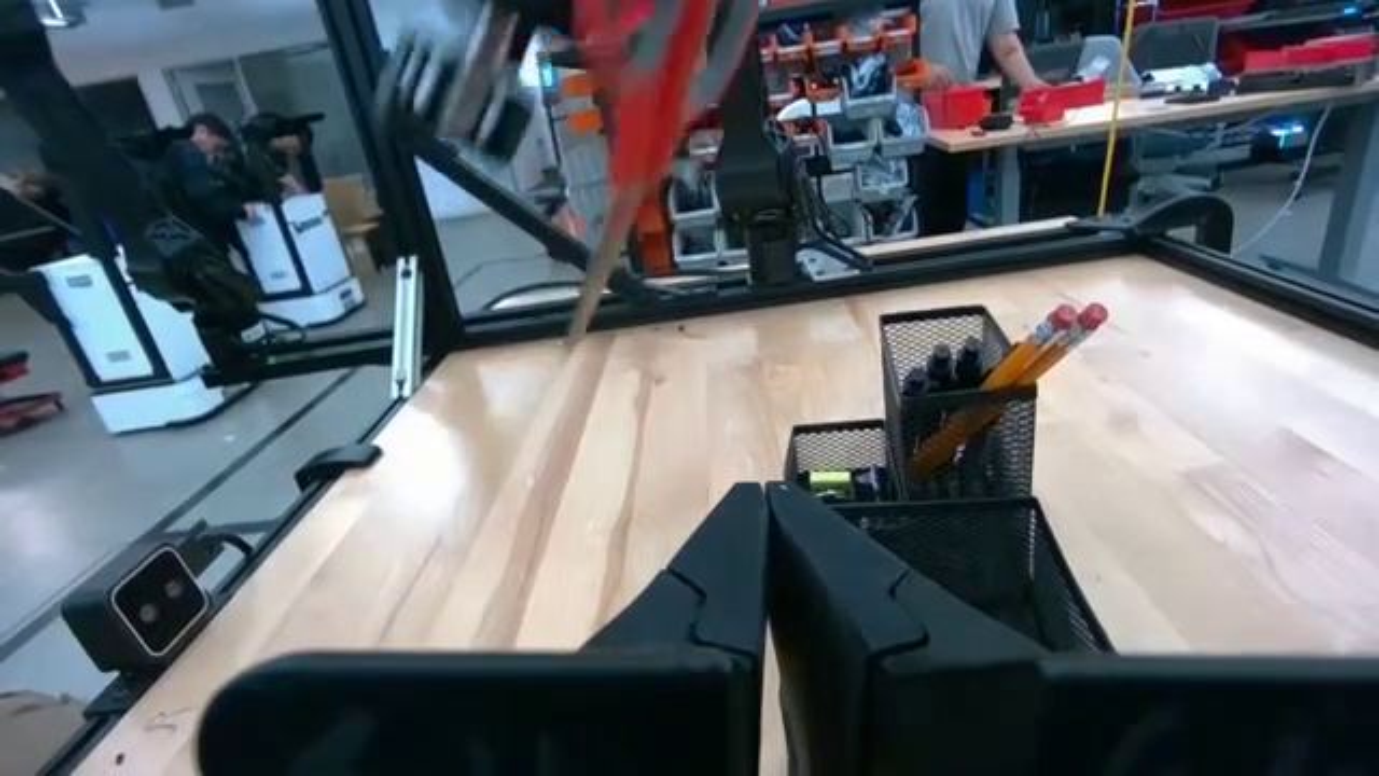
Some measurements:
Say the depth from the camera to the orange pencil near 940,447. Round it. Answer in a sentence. From the lens, the orange pencil near 940,447 is about 29 cm away.
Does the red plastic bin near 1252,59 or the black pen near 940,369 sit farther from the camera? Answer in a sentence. In terms of distance to the camera, between the red plastic bin near 1252,59 and the black pen near 940,369 the larger belongs to the red plastic bin.
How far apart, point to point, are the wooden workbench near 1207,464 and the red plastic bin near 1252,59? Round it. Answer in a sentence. The segment joining the wooden workbench near 1207,464 and the red plastic bin near 1252,59 has a length of 259 cm.
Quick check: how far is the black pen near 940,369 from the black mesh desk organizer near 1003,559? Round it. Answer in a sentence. Between the black pen near 940,369 and the black mesh desk organizer near 1003,559, the distance is 8 cm.
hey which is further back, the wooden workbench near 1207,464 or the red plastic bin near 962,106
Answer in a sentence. For the wooden workbench near 1207,464 versus the red plastic bin near 962,106, the deeper object is the red plastic bin.
